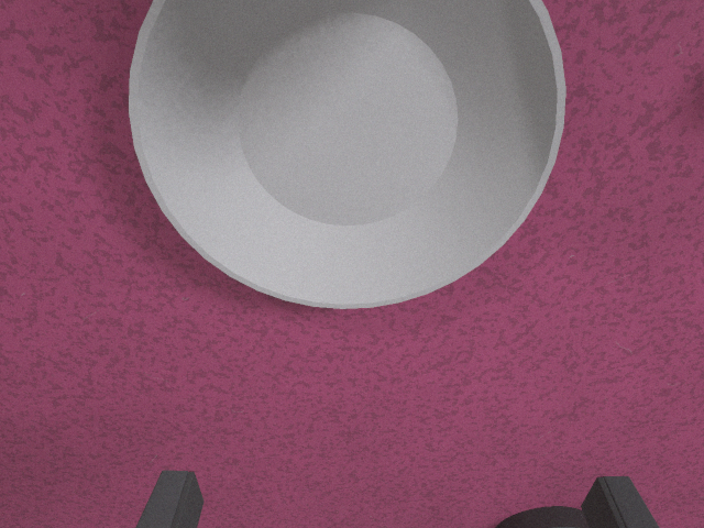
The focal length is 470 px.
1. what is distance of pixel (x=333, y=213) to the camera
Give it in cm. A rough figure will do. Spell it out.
twenty-two centimetres
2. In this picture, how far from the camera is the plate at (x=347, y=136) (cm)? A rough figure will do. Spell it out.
twenty centimetres
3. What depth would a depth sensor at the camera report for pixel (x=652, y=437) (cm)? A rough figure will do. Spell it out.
thirty-five centimetres
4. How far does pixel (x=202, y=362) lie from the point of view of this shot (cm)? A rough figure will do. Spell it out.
twenty-nine centimetres
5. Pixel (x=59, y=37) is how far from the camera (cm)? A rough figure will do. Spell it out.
seventeen centimetres
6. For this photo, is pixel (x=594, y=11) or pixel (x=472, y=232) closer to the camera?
pixel (x=594, y=11)
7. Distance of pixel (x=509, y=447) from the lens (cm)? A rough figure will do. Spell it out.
thirty-five centimetres
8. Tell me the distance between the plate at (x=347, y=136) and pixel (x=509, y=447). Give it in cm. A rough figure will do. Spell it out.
twenty-seven centimetres
